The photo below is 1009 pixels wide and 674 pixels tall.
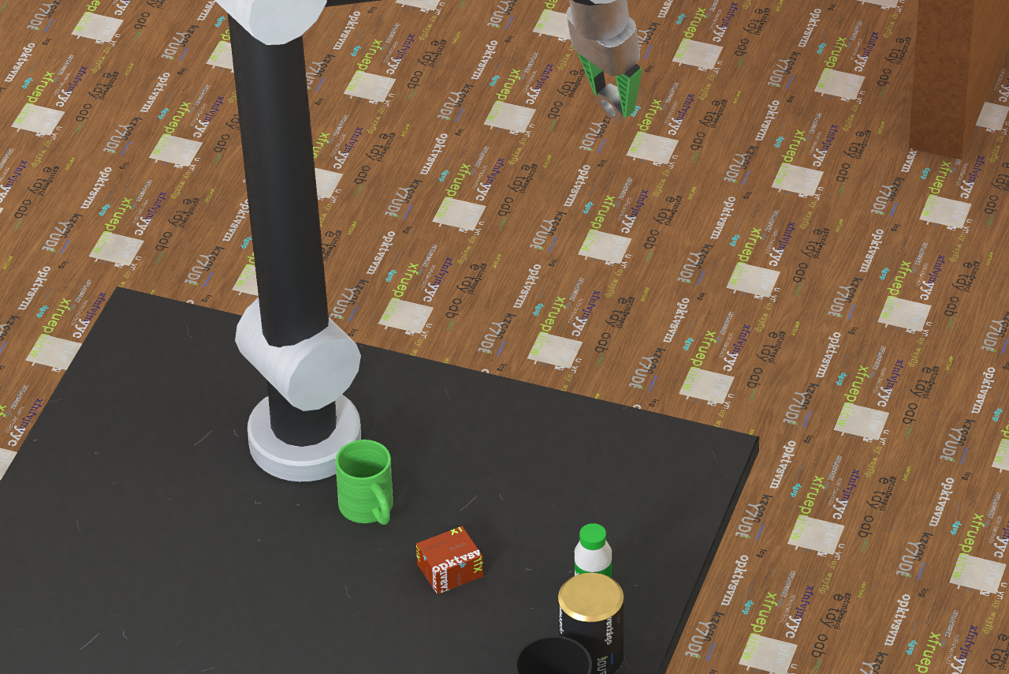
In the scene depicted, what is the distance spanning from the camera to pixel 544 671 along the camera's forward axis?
4.634 meters

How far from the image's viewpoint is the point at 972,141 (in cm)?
666.2

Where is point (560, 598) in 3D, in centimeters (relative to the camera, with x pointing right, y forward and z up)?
(6.4, 463.6, -29.5)

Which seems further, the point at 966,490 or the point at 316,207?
the point at 966,490

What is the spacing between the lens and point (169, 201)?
6.599m

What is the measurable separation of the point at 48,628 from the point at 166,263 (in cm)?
179.1

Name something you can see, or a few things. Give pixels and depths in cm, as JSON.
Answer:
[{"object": "nut", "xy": [610, 102], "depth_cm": 493.3}, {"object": "mug", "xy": [364, 481], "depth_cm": 482.3}]

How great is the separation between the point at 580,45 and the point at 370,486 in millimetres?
576

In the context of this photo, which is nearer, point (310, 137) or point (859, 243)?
point (310, 137)

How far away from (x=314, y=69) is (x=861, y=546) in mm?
1377

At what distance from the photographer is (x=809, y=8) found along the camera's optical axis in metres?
6.909

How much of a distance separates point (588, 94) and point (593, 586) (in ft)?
7.303

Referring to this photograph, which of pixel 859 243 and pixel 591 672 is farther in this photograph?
pixel 859 243

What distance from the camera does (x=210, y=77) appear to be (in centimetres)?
681.3

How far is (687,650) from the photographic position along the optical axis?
5897 mm

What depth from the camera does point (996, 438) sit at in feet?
20.292

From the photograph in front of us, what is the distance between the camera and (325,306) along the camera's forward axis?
479.2cm

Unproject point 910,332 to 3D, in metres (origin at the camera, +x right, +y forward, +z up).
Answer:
(0.629, 6.350, 0.007)
